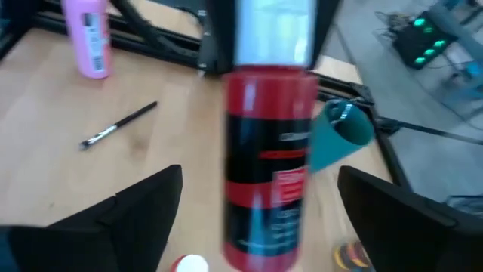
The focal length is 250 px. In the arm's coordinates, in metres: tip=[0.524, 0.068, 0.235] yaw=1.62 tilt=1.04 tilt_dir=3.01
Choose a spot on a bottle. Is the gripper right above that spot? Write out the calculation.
Bottle: at (269, 174)
Going straight down, the gripper lands at: (264, 175)
Offset right in the image ≈ -0.009 m (as if seen from straight overhead; perspective puts the point's pixel right of the landing spot)
Offset up in the image ≈ -0.013 m
Image right, in the arm's axes = (cos(yaw), sin(yaw)) = (cos(1.62), sin(1.62)) = (-0.049, 0.999)
Image up, in the arm's axes = (-sin(yaw), cos(yaw)) = (-0.999, -0.049)
Move = offset right × image right + offset up × image up = -0.009 × (-0.049, 0.999) + (-0.013) × (-0.999, -0.049) = (0.013, -0.008) m
New position = tip + move = (0.524, 0.068) + (0.013, -0.008) = (0.537, 0.060) m
Length of the move = √(0.013² + (-0.008)²) = 0.015 m
Lined up (within 0.02 m)? 0.015 < 0.02, so yes
